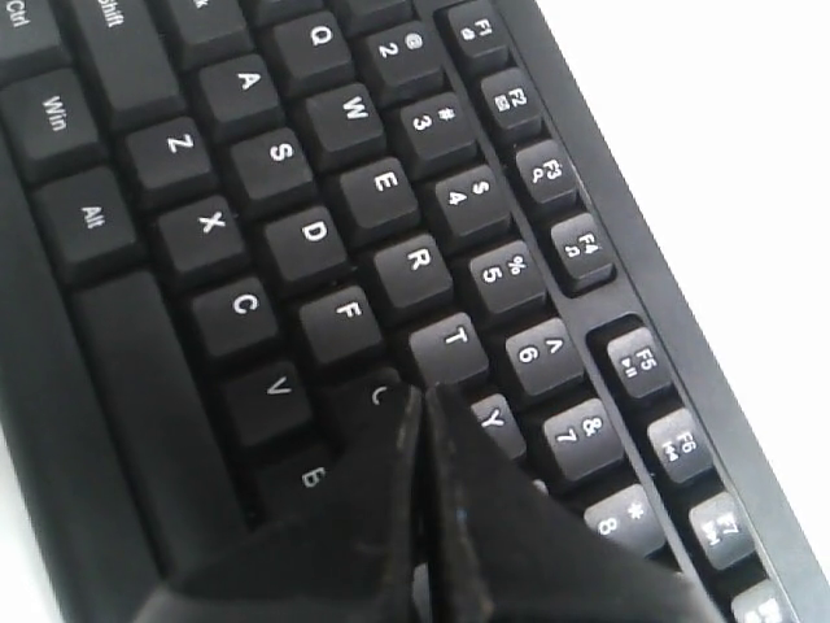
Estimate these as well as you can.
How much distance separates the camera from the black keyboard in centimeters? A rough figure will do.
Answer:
Approx. 13 cm.
